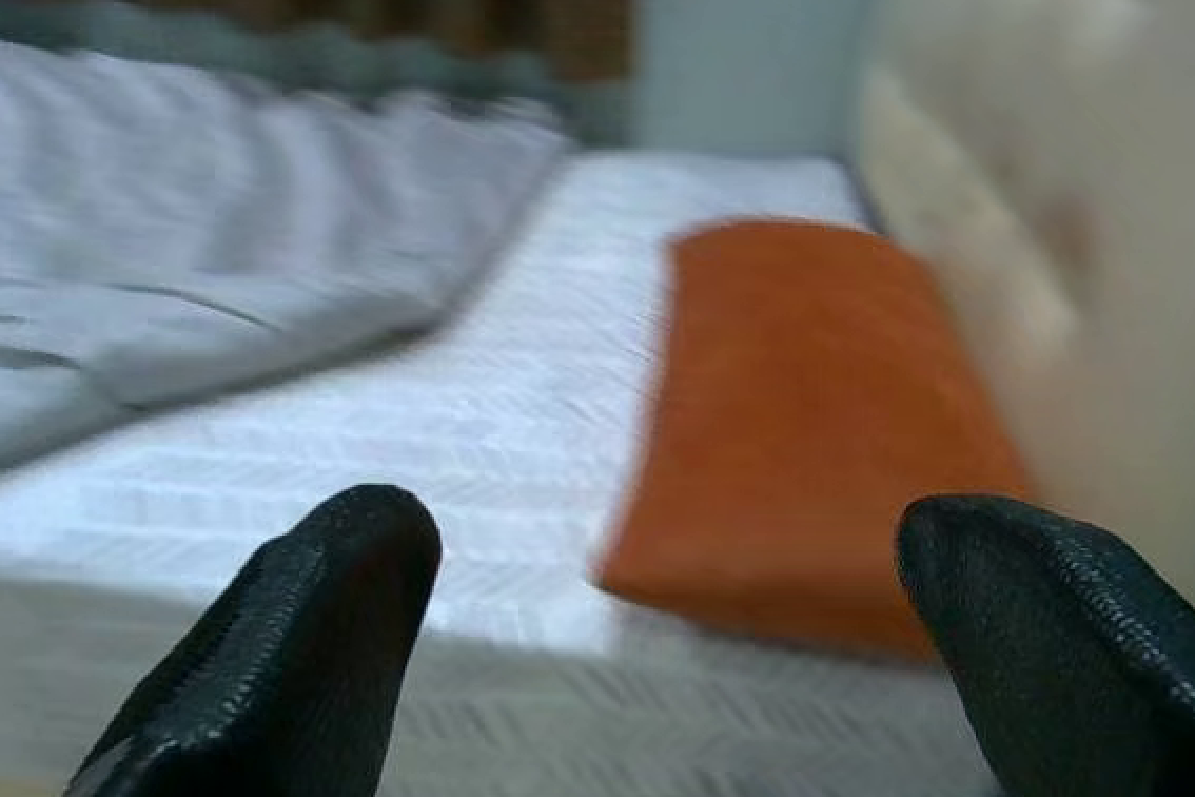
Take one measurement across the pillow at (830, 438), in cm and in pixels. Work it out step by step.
True span: about 22.4 cm
Edge pixels: (656, 398), (1028, 485)
Apparent span = sqrt((1028 - 656)^2 + (485 - 398)^2) = 382 px
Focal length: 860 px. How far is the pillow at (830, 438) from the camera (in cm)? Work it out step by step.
Depth = focal length * true span / apparent span = 860 * 22.4 / 382 = 50.4 cm
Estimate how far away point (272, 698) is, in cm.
6.3
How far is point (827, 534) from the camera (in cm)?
43.3
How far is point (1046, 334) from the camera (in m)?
0.546
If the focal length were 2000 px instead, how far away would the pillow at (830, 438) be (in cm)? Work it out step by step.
Depth = focal length * true span / apparent span = 2000 * 22.4 / 382 = 117.3 cm
